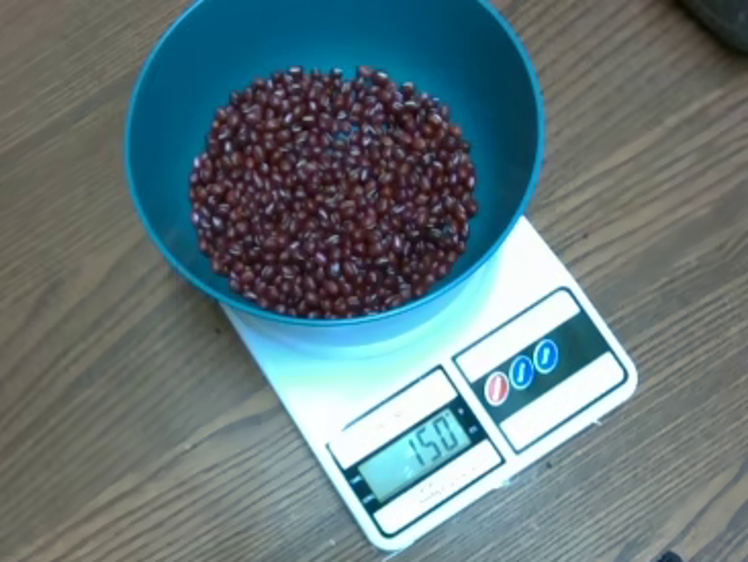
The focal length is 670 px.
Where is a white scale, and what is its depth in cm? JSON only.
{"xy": [434, 395], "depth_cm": 32.0}
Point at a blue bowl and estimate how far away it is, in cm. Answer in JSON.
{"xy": [442, 41], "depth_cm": 29.8}
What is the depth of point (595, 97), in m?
0.371
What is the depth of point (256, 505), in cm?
33.2
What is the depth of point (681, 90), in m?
0.368
